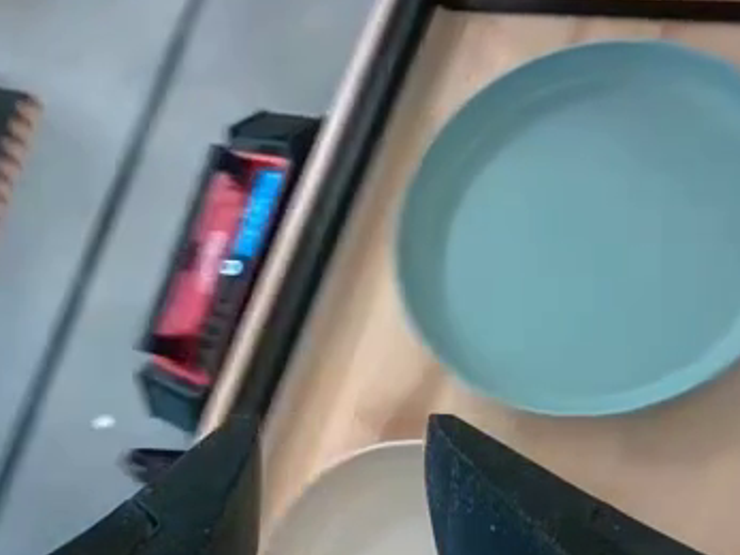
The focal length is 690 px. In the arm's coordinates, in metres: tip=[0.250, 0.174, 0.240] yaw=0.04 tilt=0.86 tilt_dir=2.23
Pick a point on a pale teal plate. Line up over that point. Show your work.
Pale teal plate: at (610, 212)
Going straight down, the gripper lands at: (634, 513)
Gap right in the image ≈ 0.012 m, ignoring height (the point only appears left of the landing spot because of the viewpoint)
Gap up in the image ≈ 0.142 m
Image right, in the arm's axes = (cos(yaw), sin(yaw)) = (cos(0.04), sin(0.04)) = (0.999, 0.040)
Image up, in the arm's axes = (-sin(yaw), cos(yaw)) = (-0.040, 0.999)
Move = gap right · image right + gap up · image up = 0.012 · (0.999, 0.040) + 0.142 · (-0.040, 0.999) = (0.006, 0.142) m
Target = tip + move = (0.250, 0.174) + (0.006, 0.142) = (0.256, 0.316) m
Distance to move = √(0.006² + 0.142²) = 0.142 m
Lined up to begin with (within 0.02 m)? 0.142 ≥ 0.02, so no
